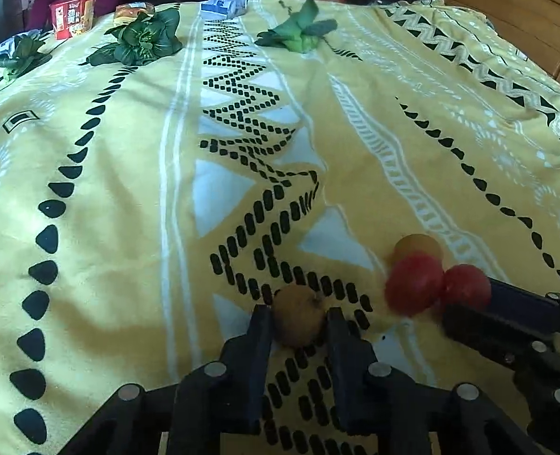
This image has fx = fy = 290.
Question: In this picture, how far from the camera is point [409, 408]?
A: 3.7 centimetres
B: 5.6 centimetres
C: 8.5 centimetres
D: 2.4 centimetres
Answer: B: 5.6 centimetres

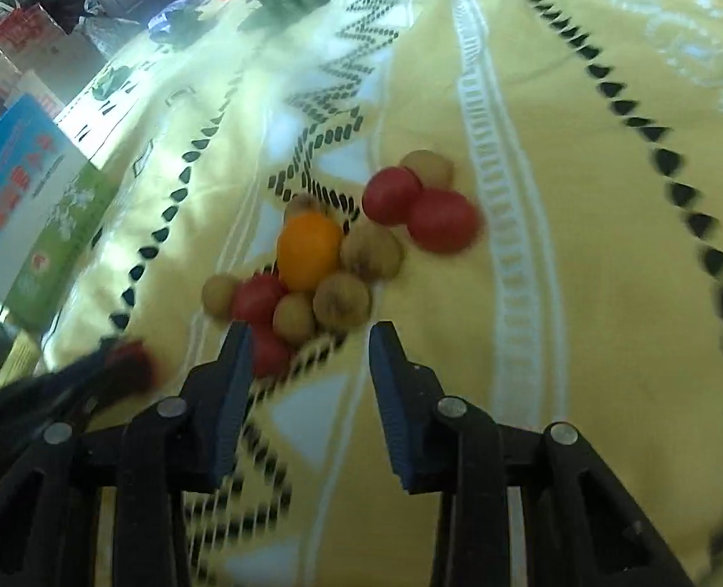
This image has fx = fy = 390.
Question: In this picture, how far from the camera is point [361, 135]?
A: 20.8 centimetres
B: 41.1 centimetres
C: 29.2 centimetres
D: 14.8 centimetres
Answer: A: 20.8 centimetres

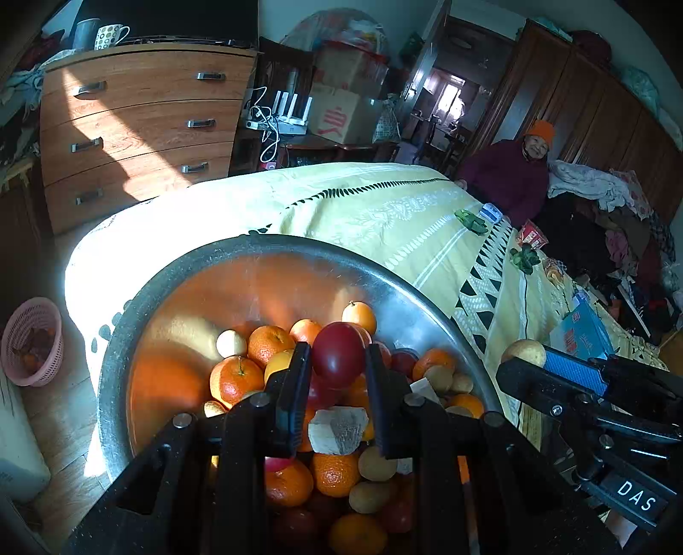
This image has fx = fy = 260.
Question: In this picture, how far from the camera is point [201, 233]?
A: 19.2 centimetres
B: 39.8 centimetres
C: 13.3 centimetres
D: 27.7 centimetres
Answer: D: 27.7 centimetres

